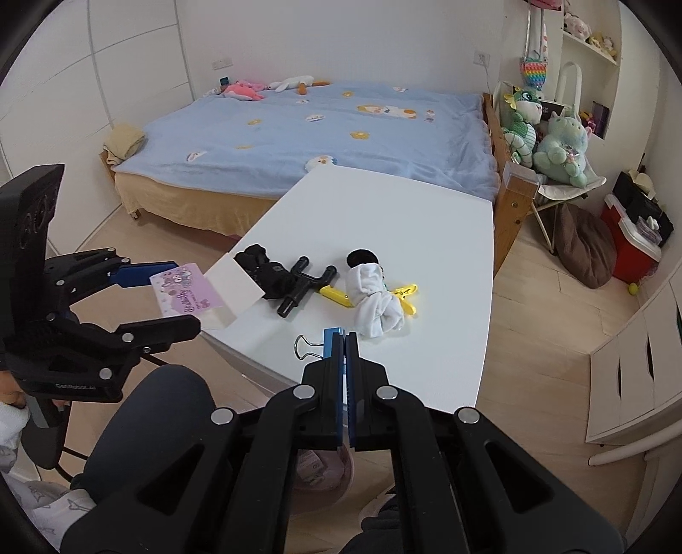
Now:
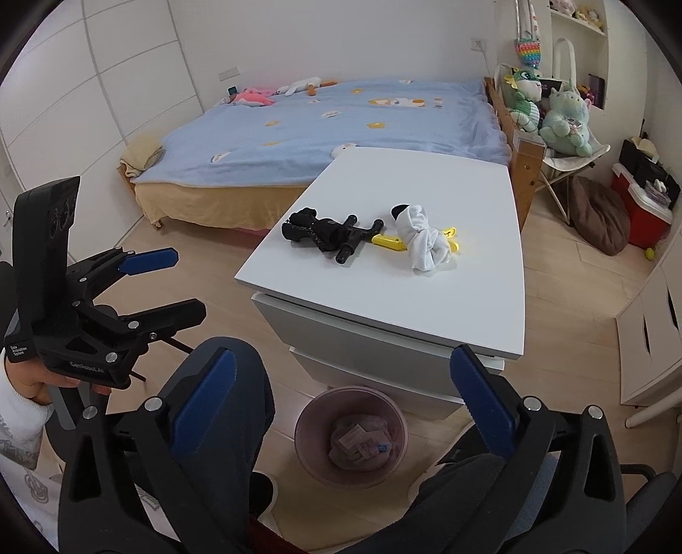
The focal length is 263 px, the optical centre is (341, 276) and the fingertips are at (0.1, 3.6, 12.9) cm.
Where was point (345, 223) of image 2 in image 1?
[293, 268]
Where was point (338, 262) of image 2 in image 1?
[279, 314]
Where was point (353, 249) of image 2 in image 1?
[297, 302]
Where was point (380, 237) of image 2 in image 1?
[329, 289]
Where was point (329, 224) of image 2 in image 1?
[274, 272]
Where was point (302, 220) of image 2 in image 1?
[247, 263]
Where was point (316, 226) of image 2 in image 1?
[260, 271]
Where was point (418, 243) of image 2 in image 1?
[365, 309]
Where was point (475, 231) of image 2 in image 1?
[440, 286]
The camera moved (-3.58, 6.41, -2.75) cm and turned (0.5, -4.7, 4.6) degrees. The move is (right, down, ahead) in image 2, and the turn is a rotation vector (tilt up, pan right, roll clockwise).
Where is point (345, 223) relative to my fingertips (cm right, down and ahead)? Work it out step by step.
In image 1: (293, 268)
Lens distortion: small
With the camera's turn undone = (293, 268) rotated by (-0.5, 4.7, -4.6) degrees = (315, 273)
Disparity in y = 273 - 223 = 50 px
Pixels from centre = 273 - 276 = -3 px
Depth = (focal length × move down - pixels from centre × move ahead) / disparity = (263 × 6.41 - (-3) × (-2.75)) / 50 = (1685.83 - 8.25) / 50 = 1677.58 / 50 = 33.6 cm
Right of the camera ≈ 0.6 cm
Down from the camera ≈ -6.9 cm
From the fingertips = (right, down, depth) - fingertips = (0.6, -6.9, 33.6) - (0.1, 3.6, 12.9) = (0.5, -10.5, 20.7) cm
If I closed now, would that point be between the fingertips? no
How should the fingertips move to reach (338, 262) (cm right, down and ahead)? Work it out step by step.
In image 1: (279, 314)
Lens distortion: small
With the camera's turn undone = (279, 314) rotated by (-0.5, 4.7, -4.6) degrees = (305, 320)
Disparity in y = 320 - 262 = 58 px
Pixels from centre = 320 - 276 = 44 px
Depth = (focal length × move down - pixels from centre × move ahead) / disparity = (263 × 6.41 - 44 × (-2.75)) / 58 = (1685.83 - (-121)) / 58 = 1806.83 / 58 = 31.2 cm
Right of the camera = (x - centre x) × depth / focal length = (338 - 341) × 31.2 / 263 = -0.4 cm
Down from the camera = (y - centre y) × depth / focal length = (262 - 276) × 31.2 / 263 = -1.7 cm
From the fingertips = (right, down, depth) - fingertips = (-0.4, -1.7, 31.2) - (0.1, 3.6, 12.9) = (-0.5, -5.3, 18.3) cm
If I closed now, would that point be between the fingertips? no
